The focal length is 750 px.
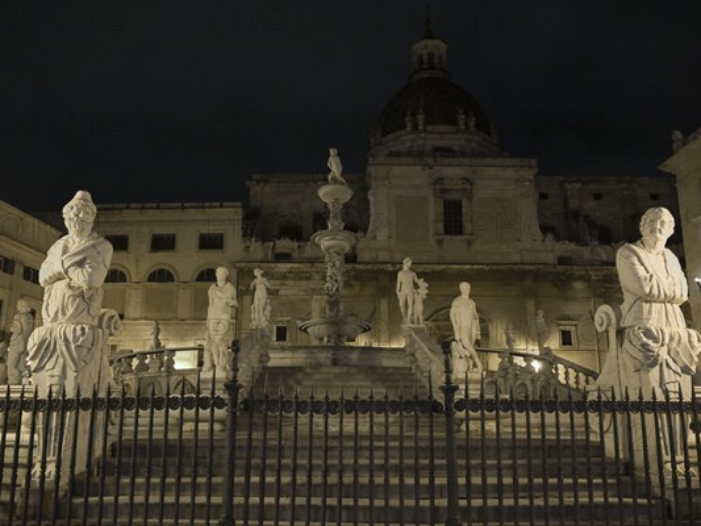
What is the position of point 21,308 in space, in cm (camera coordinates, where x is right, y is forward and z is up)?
(-724, 1634, -100)

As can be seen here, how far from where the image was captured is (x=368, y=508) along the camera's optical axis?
260 inches

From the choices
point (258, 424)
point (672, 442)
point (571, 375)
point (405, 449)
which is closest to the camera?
point (672, 442)

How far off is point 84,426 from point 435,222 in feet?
102

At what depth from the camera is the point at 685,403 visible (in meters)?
6.70

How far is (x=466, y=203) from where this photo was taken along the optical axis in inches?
1513

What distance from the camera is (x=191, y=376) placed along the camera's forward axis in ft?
47.9

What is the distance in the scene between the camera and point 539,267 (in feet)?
120

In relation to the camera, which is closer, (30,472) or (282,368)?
(30,472)

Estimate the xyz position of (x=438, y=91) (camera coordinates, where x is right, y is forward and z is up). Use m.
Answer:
(5.71, 48.61, 11.13)

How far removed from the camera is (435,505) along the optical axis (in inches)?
273

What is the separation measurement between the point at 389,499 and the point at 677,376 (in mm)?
3354

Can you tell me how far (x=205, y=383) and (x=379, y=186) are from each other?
26551mm

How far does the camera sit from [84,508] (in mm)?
6055

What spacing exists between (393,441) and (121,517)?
10.6 ft

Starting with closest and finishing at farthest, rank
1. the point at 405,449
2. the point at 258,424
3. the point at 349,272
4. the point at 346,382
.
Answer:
the point at 405,449 < the point at 258,424 < the point at 346,382 < the point at 349,272

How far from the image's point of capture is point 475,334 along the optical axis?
16444 mm

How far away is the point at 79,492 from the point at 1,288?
97.6 feet

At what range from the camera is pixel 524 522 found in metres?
6.73

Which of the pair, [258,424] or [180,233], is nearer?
[258,424]

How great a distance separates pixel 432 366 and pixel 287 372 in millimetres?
3013

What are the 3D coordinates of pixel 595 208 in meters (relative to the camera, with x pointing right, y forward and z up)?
(13.83, 42.54, 3.09)

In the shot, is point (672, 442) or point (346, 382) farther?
point (346, 382)
